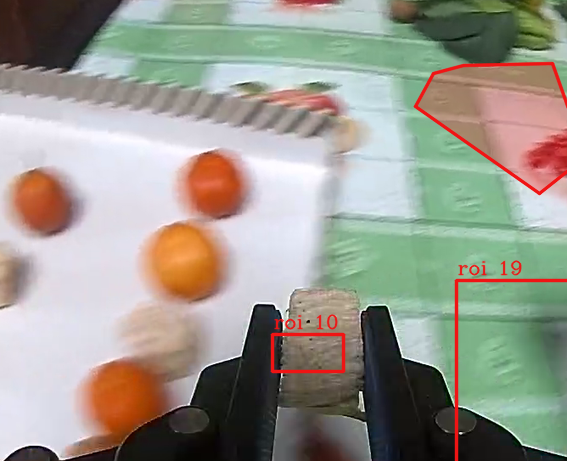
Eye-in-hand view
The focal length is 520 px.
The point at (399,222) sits 10.6 inches from the camera.
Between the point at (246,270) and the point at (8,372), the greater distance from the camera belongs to the point at (246,270).
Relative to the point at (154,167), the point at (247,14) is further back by 5.7 inches.
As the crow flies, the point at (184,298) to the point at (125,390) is 2.1 inches.
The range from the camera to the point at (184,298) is 8.5 inches.
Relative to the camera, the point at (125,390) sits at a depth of 6.7 inches.
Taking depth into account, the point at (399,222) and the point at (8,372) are 7.9 inches apart.
